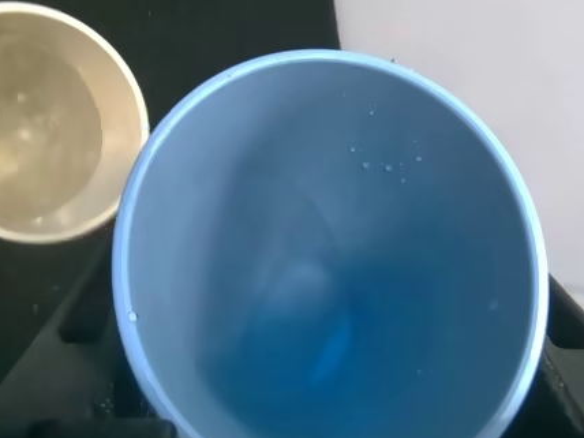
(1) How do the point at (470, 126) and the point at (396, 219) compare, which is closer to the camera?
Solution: The point at (470, 126)
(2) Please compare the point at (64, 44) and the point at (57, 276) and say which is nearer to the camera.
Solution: The point at (64, 44)
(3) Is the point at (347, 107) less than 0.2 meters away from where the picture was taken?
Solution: Yes
